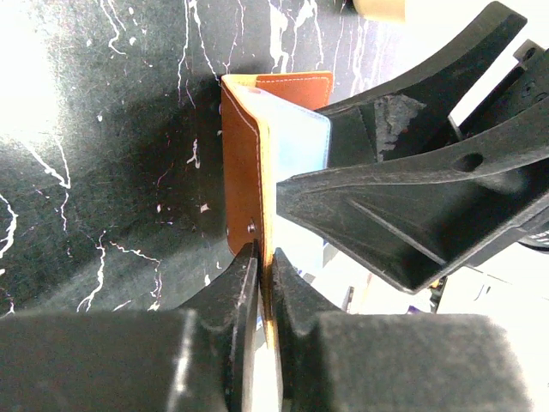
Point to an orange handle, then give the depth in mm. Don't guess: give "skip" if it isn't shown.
skip
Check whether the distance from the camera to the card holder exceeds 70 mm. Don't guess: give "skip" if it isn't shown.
yes
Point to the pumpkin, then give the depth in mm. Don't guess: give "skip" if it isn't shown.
skip
